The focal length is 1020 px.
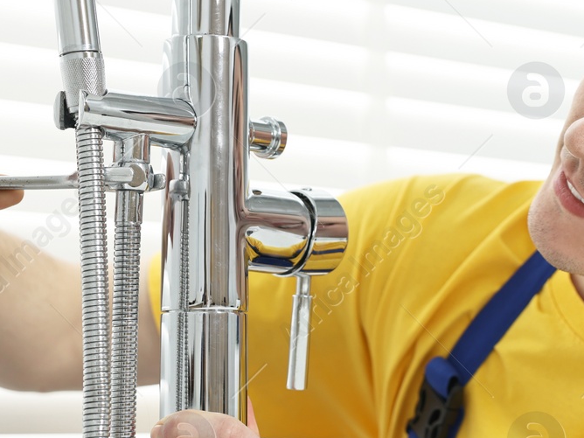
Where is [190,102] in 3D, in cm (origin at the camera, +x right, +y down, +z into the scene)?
(-6, -7, 62)

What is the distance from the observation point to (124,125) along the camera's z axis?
1.90 feet

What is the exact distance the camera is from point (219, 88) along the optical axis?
62 centimetres

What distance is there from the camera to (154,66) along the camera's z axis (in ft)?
2.85

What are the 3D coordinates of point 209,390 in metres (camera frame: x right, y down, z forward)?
(-0.05, 0.10, 0.60)

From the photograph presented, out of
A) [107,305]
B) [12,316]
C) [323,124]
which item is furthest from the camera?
[323,124]

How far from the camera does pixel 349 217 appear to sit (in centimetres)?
93

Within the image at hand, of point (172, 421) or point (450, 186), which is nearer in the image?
point (172, 421)

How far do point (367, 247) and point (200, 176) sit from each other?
1.08ft

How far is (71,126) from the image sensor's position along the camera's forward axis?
60 cm

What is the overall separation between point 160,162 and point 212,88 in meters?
0.09

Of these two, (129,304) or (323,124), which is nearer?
(129,304)

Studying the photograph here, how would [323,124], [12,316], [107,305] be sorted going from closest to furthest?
[107,305], [12,316], [323,124]

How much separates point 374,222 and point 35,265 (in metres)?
0.29

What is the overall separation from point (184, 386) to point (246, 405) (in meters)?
0.04

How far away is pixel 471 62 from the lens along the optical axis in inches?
38.7

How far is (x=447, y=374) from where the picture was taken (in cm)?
86

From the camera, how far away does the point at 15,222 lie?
0.84m

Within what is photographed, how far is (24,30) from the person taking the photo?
825 mm

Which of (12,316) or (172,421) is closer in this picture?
(172,421)

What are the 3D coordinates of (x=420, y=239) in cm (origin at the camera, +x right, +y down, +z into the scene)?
(12, 2, 93)

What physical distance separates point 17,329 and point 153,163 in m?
0.20

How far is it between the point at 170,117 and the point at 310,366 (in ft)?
1.32
